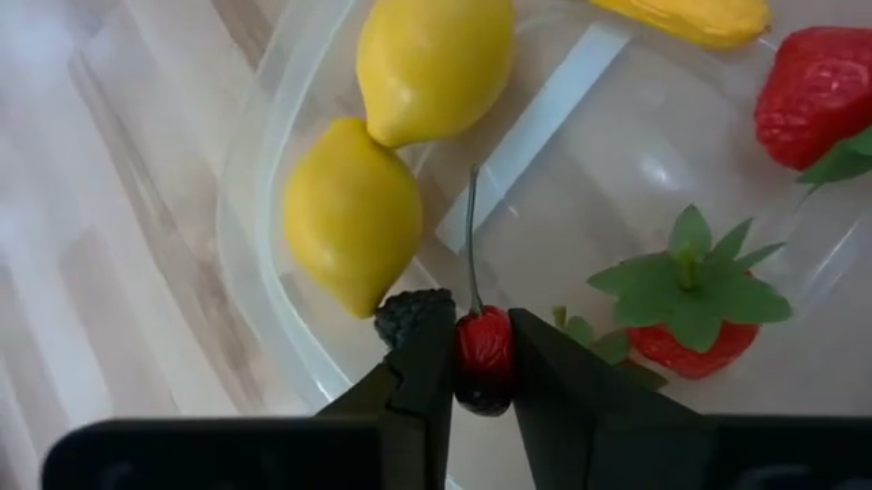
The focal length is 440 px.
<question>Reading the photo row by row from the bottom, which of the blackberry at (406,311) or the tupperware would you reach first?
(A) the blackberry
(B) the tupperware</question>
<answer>A</answer>
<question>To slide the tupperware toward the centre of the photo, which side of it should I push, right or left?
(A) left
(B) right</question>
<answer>B</answer>
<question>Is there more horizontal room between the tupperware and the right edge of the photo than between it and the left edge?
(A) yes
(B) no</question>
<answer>B</answer>
